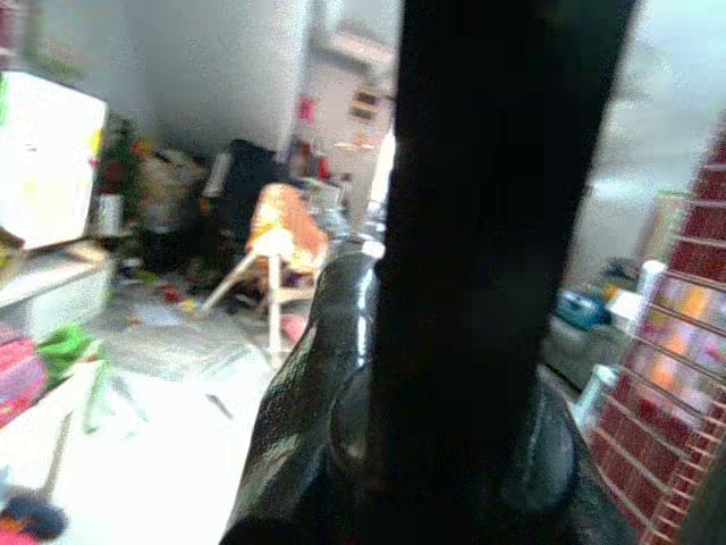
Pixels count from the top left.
the point at x=653, y=361 depth estimate: 596 millimetres
deeper of the point at x=59, y=442 and the point at x=566, y=99: the point at x=59, y=442
estimated depth of the point at x=59, y=520: 1021 millimetres
which farther the point at x=445, y=45 vs the point at x=702, y=436: the point at x=702, y=436
the point at x=702, y=349 depth (from camera): 535 millimetres
3D dist the point at x=702, y=349 to the point at x=566, y=99: 619 millimetres
measured distance the point at x=653, y=361 to the point at x=59, y=442: 1178 millimetres
